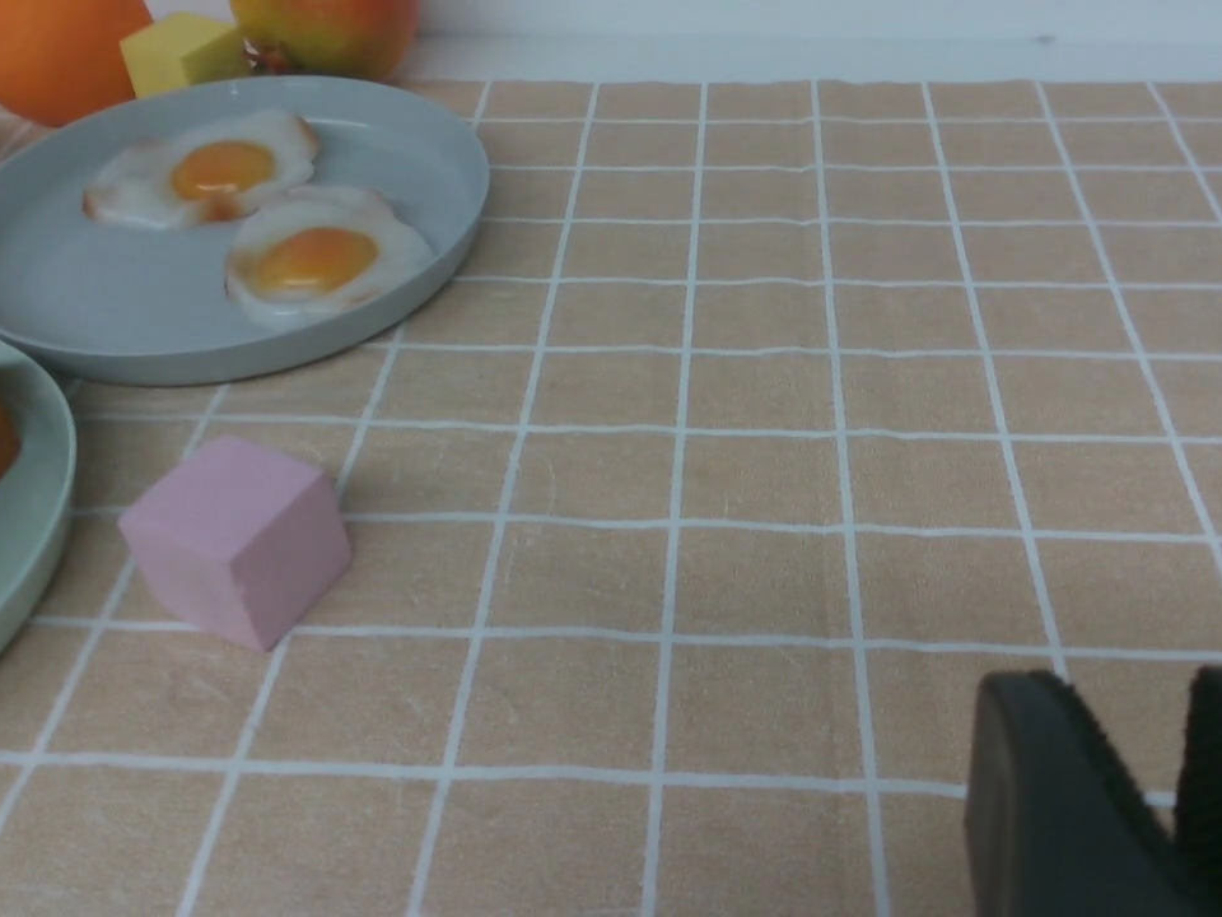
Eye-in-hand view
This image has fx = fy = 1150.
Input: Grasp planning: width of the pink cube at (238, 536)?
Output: roughly 5.3 cm
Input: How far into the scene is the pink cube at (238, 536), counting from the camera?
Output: roughly 26.9 cm
